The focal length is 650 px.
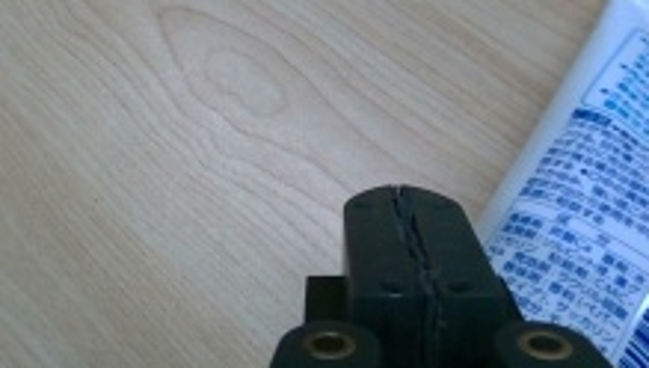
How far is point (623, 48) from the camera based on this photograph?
0.142 m

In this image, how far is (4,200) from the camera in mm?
150

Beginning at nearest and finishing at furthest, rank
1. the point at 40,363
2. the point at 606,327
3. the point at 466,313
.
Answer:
1. the point at 466,313
2. the point at 606,327
3. the point at 40,363

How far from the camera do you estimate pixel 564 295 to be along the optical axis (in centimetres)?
11.6

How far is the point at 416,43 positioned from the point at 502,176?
40 mm

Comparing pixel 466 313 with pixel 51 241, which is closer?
pixel 466 313

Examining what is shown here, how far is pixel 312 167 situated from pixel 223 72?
0.112 feet

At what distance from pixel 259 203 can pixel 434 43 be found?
0.190ft

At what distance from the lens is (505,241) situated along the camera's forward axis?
12.4 cm

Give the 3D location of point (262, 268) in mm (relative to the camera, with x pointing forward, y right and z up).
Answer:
(139, -13, -18)

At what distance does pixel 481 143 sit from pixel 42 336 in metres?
0.104

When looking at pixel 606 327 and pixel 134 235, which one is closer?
pixel 606 327

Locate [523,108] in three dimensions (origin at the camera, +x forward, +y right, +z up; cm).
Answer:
(14.9, 4.6, 1.8)

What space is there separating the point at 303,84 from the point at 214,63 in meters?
0.023

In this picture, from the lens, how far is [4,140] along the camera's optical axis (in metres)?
0.157

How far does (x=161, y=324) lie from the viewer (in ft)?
0.446

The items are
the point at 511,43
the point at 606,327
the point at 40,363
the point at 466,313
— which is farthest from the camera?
the point at 511,43

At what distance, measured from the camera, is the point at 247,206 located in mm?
145

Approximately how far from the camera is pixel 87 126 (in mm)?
156

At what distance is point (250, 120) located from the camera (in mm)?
153

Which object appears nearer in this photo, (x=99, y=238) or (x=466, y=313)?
(x=466, y=313)

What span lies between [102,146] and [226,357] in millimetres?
59

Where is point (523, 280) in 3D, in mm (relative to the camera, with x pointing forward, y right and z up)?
(119, 37, -18)
